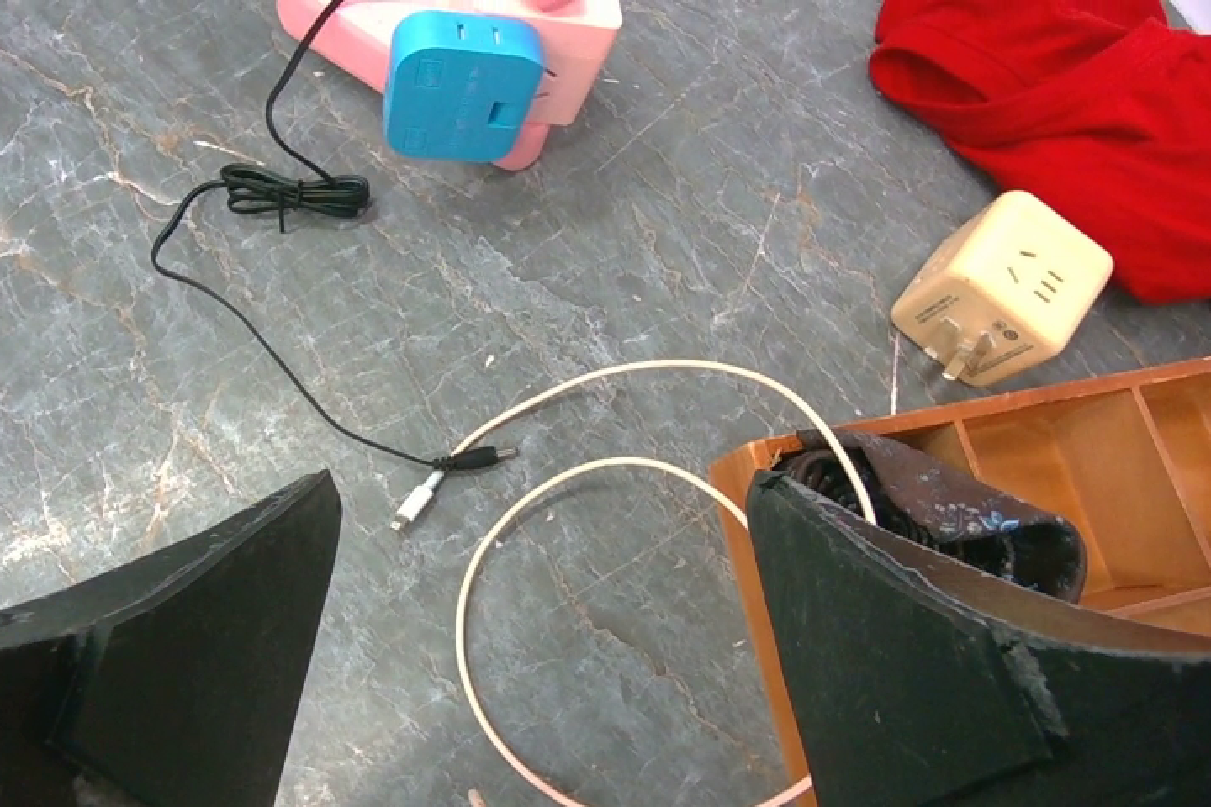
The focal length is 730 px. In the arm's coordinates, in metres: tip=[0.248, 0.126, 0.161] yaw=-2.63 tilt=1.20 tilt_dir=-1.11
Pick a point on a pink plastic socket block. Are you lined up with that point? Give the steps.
Pink plastic socket block: at (581, 46)
Going straight down, the gripper lands at: (493, 563)
Error right in the image ≈ 0.024 m
Error up in the image ≈ 0.188 m
Image right, in the arm's axes = (cos(yaw), sin(yaw)) = (cos(-2.63), sin(-2.63)) = (-0.872, -0.490)
Image up, in the arm's axes = (-sin(yaw), cos(yaw)) = (0.490, -0.872)
Move = error right × image right + error up × image up = 0.024 × (-0.872, -0.490) + 0.188 × (0.490, -0.872) = (0.071, -0.176) m
Goal = tip + move = (0.248, 0.126) + (0.071, -0.176) = (0.319, -0.050) m
Length of the move = √(0.071² + (-0.176)²) = 0.190 m
Lined up (within 0.02 m)? 0.190 ≥ 0.02, so no
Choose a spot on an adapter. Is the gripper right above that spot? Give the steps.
Adapter: at (1006, 286)
Going straight down, the gripper lands at: (493, 563)
Error right in the image ≈ 0.203 m
Error up in the image ≈ 0.108 m
Image right, in the arm's axes = (cos(yaw), sin(yaw)) = (cos(-2.63), sin(-2.63)) = (-0.872, -0.490)
Image up, in the arm's axes = (-sin(yaw), cos(yaw)) = (0.490, -0.872)
Move = error right × image right + error up × image up = 0.203 × (-0.872, -0.490) + 0.108 × (0.490, -0.872) = (-0.124, -0.194) m
Goal = tip + move = (0.248, 0.126) + (-0.124, -0.194) = (0.124, -0.068) m
Length of the move = √((-0.124)² + (-0.194)²) = 0.230 m
Lined up (within 0.02 m)? 0.230 ≥ 0.02, so no
